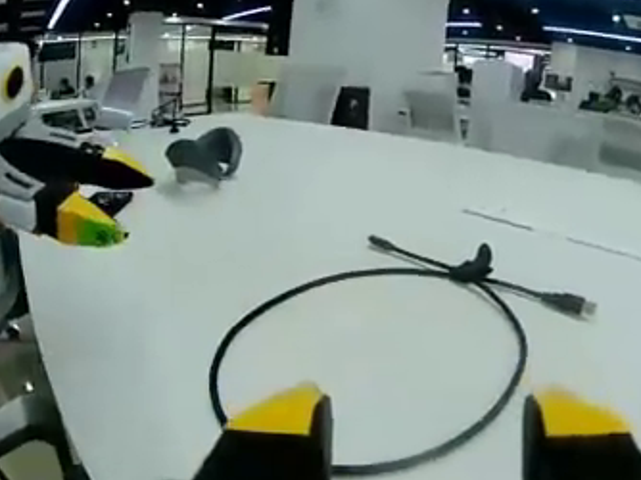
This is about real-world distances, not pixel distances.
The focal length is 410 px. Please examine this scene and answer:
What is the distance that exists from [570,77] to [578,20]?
0.925m

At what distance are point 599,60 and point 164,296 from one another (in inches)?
240.50

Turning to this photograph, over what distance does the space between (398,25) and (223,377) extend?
3.146 m

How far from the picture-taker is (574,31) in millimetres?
4326

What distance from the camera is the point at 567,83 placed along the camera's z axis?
4.342 metres

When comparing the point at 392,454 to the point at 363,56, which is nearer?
the point at 392,454

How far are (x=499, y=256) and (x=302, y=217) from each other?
0.262 metres

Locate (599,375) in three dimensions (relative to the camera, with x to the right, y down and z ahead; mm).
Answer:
(192, 105, 228)

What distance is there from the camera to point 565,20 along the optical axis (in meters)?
4.163

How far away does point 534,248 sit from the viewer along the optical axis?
1.449 feet

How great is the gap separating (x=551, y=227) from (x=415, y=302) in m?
0.301

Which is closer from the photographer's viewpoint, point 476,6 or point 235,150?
point 235,150

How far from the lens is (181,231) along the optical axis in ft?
1.629

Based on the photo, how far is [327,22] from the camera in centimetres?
291.8

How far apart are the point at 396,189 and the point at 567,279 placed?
369 millimetres

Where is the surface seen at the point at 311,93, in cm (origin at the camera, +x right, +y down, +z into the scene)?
(-5.7, -63.9, 170.5)

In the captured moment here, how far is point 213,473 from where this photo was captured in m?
0.076

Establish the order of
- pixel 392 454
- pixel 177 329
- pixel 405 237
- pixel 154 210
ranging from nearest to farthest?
1. pixel 392 454
2. pixel 177 329
3. pixel 405 237
4. pixel 154 210

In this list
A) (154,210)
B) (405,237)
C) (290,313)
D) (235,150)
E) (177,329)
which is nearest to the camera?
(177,329)

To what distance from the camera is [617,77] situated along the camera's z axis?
159.96 inches

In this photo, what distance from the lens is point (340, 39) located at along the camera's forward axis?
2.876 meters

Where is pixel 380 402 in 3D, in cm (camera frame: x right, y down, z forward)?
(3.3, 10.1, 23.6)

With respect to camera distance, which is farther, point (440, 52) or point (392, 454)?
point (440, 52)
